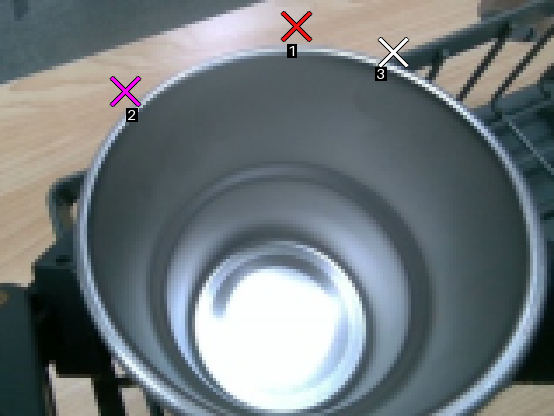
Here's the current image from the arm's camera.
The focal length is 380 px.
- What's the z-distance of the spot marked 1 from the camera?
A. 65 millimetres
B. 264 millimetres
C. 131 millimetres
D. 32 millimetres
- B.
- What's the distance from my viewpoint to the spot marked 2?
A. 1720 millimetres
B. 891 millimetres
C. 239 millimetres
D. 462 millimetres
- C.
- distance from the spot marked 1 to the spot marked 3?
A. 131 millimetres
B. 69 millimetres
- B.
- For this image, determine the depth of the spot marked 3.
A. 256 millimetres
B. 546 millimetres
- A.
